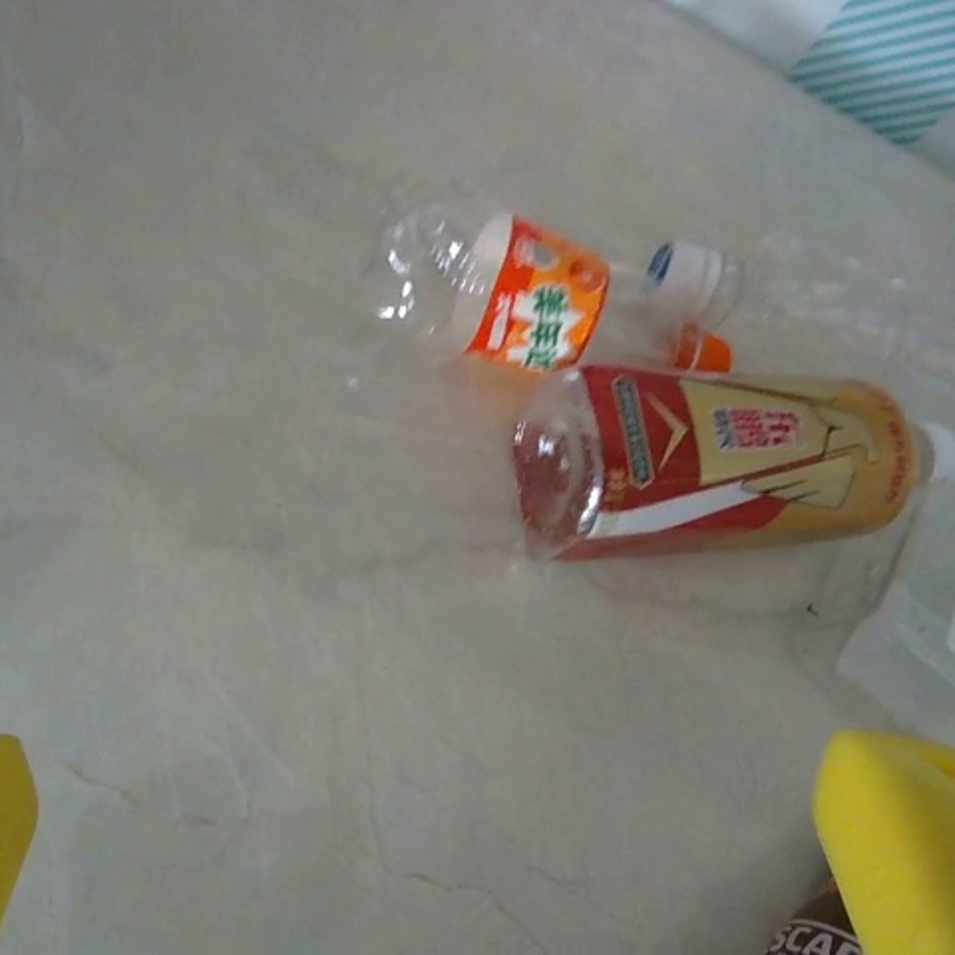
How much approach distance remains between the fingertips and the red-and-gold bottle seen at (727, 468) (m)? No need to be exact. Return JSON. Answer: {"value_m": 0.17}
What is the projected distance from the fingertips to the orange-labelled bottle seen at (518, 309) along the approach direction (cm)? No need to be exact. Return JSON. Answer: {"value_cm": 21}
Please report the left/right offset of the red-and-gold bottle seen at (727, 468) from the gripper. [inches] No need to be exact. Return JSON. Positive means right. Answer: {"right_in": 4}
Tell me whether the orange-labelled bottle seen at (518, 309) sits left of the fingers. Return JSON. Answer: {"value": false}
